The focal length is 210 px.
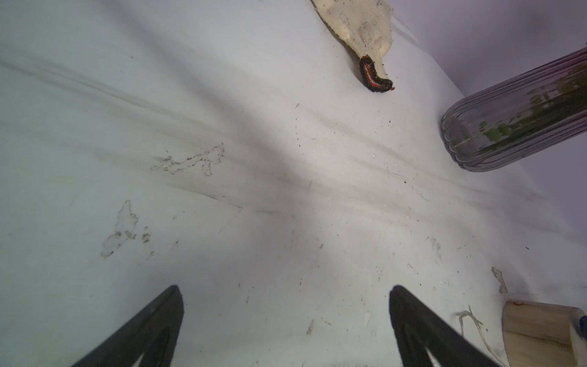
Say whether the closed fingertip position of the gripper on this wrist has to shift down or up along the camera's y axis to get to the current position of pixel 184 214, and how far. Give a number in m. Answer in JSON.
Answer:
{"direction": "up", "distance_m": 0.031}

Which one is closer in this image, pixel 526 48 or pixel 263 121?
pixel 263 121

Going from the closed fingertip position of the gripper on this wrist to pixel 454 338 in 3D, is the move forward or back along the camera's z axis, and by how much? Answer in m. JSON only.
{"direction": "back", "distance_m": 0.029}

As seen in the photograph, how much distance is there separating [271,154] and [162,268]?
9.9 cm

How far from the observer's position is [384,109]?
25.5cm

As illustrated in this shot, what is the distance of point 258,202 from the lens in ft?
0.486

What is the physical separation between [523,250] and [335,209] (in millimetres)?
350

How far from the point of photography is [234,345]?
0.386 ft

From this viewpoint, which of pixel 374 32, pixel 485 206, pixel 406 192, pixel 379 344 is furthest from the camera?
pixel 485 206

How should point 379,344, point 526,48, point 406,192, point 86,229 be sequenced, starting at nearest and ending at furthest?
point 86,229 → point 379,344 → point 406,192 → point 526,48

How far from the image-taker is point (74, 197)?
0.347 ft

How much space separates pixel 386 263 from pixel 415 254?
43 millimetres

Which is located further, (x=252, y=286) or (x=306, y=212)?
(x=306, y=212)

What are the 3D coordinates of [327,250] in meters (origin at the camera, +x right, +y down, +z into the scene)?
(0.030, 0.051, 0.162)

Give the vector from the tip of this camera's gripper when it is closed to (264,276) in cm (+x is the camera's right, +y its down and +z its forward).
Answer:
(-1.6, 0.9, 4.0)

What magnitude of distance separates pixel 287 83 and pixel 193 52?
8.1 cm

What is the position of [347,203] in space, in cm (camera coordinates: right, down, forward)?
(5.1, 1.9, 18.4)

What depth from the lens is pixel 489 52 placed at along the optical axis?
0.347 m

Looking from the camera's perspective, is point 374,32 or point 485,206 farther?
point 485,206

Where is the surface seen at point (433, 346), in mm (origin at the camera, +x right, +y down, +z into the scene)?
(50, 54, 71)

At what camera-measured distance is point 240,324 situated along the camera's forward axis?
0.122 m

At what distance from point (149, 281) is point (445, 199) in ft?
1.011

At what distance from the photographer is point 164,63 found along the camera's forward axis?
0.484 ft

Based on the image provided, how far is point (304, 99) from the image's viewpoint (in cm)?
19.9

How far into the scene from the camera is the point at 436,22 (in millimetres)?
356

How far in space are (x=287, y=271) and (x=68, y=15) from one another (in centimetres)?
20.9

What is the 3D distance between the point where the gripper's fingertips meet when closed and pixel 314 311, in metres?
0.062
